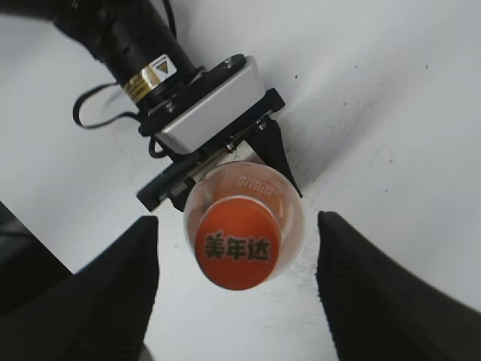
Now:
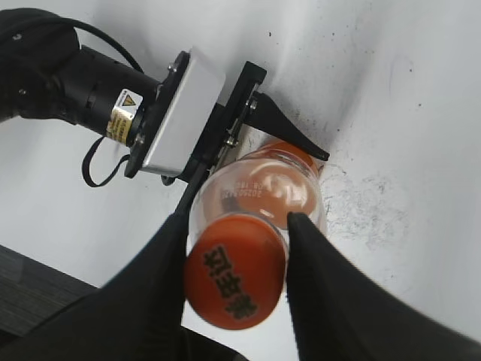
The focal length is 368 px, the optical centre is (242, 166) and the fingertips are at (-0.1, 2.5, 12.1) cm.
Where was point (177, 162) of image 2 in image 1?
[191, 143]
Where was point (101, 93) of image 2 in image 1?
[143, 47]
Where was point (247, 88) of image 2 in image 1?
[263, 110]
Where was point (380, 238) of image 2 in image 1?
[312, 284]
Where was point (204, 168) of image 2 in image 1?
[197, 159]
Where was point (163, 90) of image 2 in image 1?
[206, 76]
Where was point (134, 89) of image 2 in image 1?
[174, 59]
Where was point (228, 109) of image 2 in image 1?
[240, 119]
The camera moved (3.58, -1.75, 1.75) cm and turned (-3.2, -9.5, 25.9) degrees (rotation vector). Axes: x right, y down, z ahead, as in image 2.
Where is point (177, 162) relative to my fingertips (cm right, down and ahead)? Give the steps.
Match in image 1: (191, 143)
Lens distortion: small
Without the rotation = (191, 143) rotated by (3.2, 9.5, -25.9) degrees = (241, 134)
Shift in x = 241 - 177 = 64 px
Pixels from centre = 241 - 242 = -1 px
Depth = (focal length * move right - pixels from centre * move ahead) / shift = (368 * 3.58 - (-1) * 1.75) / 64 = (1317.44 - (-1.75)) / 64 = 1319.19 / 64 = 20.6 cm
Right of the camera = (x - centre x) * depth / focal length = (177 - 242) * 20.6 / 368 = -3.6 cm
Down from the camera = (y - centre y) * depth / focal length = (162 - 166) * 20.6 / 368 = -0.2 cm
From the fingertips = (right, down, depth) - fingertips = (-3.6, -0.2, 20.6) - (-0.1, 2.5, 12.1) = (-3.5, -2.7, 8.5) cm
Would closing now pinch that exact spot? no
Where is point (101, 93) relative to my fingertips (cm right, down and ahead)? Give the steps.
Match in image 1: (143, 47)
Lens distortion: small
Without the rotation = (143, 47) rotated by (3.2, 9.5, -25.9) degrees = (158, 71)
Shift in x = 158 - 101 = 57 px
Pixels from centre = 158 - 242 = -84 px
Depth = (focal length * move right - pixels from centre * move ahead) / shift = (368 * 3.58 - (-84) * 1.75) / 57 = (1317.44 - (-147)) / 57 = 1464.44 / 57 = 25.7 cm
Right of the camera = (x - centre x) * depth / focal length = (101 - 242) * 25.7 / 368 = -9.8 cm
Down from the camera = (y - centre y) * depth / focal length = (93 - 166) * 25.7 / 368 = -5.1 cm
From the fingertips = (right, down, depth) - fingertips = (-9.8, -5.1, 25.7) - (-0.1, 2.5, 12.1) = (-9.7, -7.6, 13.6) cm
Would closing now pinch that exact spot? no
